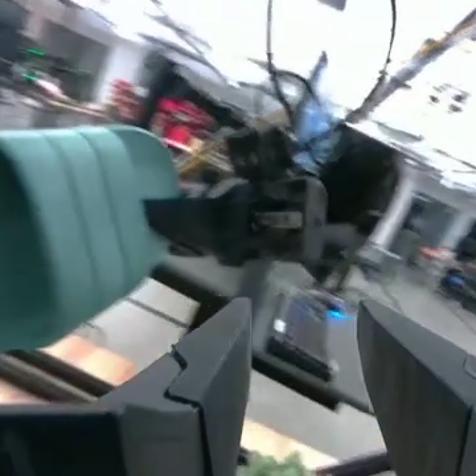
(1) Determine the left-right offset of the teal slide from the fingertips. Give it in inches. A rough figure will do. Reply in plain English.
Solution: Maybe 6 inches left.
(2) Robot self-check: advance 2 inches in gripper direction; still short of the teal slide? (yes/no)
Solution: Yes.
